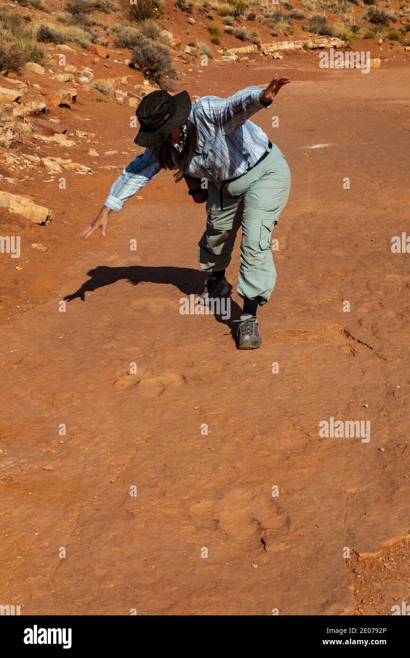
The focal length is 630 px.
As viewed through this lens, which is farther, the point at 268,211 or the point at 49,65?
the point at 49,65

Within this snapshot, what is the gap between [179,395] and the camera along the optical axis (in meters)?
3.55

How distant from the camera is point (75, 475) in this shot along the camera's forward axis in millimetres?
2906

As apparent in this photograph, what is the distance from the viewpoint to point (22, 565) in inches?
94.5

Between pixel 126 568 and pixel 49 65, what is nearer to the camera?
pixel 126 568

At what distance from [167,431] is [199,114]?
1720mm

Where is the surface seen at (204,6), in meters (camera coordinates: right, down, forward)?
(-0.01, -12.06, 23.62)

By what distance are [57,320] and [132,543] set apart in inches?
93.7

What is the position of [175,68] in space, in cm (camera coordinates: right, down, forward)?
(-80, -703, 1708)

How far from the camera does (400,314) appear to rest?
4.29 meters

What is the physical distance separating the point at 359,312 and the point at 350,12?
91.5 feet

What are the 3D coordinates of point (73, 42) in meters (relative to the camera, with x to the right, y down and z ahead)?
(-3.27, -7.12, 15.70)

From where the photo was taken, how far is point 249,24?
77.4 ft

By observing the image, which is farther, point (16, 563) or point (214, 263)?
point (214, 263)

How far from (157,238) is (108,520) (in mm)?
4016

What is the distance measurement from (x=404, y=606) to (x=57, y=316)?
3217mm

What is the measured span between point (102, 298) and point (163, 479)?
2317mm

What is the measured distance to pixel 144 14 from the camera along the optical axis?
20.2 meters

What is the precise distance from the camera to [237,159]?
3.67 m

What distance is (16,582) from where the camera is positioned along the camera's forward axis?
2314mm

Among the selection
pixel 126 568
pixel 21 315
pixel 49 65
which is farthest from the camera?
pixel 49 65

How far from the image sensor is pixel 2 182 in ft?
23.1

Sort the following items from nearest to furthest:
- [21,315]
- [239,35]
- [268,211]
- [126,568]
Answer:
[126,568]
[268,211]
[21,315]
[239,35]
